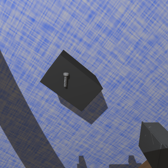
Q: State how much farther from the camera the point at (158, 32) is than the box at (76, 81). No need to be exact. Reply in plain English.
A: Depth difference is 0.07 m.
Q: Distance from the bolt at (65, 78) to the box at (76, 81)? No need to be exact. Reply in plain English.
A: I get 0.02 m.
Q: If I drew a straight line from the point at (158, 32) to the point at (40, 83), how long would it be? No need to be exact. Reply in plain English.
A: Straight line: 0.31 m.
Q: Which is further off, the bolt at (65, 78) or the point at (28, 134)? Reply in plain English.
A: The farther one is the point at (28, 134).
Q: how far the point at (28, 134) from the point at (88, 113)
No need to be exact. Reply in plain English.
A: They're about 0.19 m apart.
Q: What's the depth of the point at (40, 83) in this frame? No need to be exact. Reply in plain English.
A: 0.34 m from the camera.
